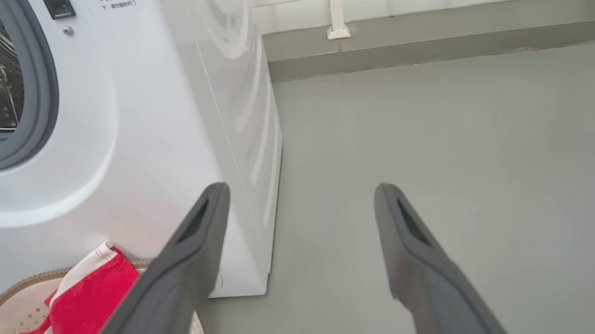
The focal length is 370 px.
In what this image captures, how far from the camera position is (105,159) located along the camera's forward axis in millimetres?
414

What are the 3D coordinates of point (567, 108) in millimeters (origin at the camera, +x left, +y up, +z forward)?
(-628, 136, 844)

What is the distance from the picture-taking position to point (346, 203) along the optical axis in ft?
2.41

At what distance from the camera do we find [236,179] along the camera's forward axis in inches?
18.70

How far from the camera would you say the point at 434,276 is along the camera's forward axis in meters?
0.07

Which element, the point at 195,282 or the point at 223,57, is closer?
the point at 195,282

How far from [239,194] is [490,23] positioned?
3.410 feet

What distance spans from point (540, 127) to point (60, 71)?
0.90 meters

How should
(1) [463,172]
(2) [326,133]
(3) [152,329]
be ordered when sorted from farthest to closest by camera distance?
(2) [326,133]
(1) [463,172]
(3) [152,329]

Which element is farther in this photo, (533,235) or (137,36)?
(533,235)

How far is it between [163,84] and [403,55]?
3.060ft

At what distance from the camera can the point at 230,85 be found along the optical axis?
0.49 metres

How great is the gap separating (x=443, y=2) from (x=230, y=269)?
1191 mm

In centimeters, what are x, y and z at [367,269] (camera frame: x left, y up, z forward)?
(-11.3, -16.8, 61.5)

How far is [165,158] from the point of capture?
409 millimetres

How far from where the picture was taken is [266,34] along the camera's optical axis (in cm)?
128.5

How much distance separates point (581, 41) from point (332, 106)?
781 millimetres

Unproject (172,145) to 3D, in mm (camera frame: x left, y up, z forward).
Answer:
(138, 24, 396)

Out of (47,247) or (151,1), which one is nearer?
(151,1)

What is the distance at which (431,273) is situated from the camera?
0.07m

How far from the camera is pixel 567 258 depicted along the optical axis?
0.57m

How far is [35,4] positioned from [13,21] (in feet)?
0.09

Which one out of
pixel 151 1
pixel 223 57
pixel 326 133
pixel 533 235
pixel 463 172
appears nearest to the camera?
pixel 151 1
